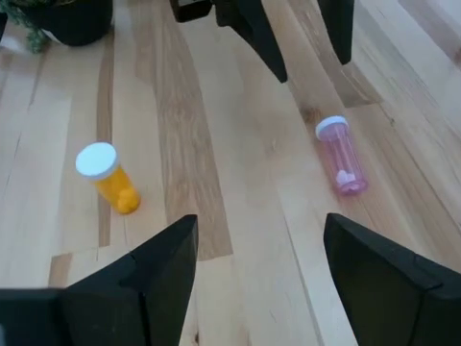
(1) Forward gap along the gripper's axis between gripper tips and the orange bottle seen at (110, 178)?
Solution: 9.7 centimetres
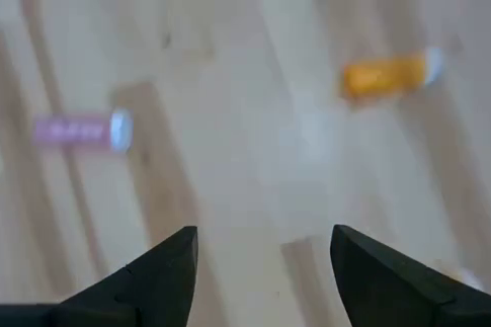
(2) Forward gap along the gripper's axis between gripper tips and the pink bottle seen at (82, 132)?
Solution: 13.1 centimetres
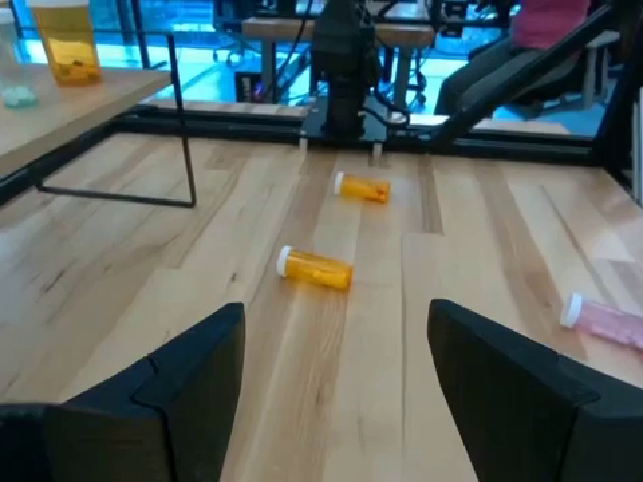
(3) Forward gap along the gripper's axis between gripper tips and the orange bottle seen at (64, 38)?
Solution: 28.4 centimetres
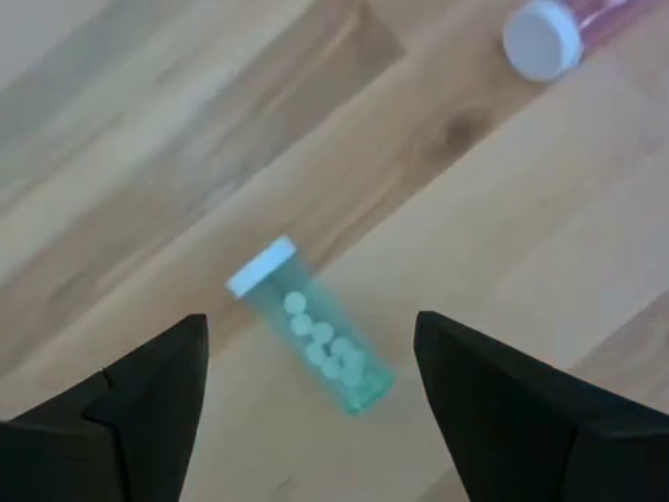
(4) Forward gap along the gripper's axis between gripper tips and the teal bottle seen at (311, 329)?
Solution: 5.5 centimetres
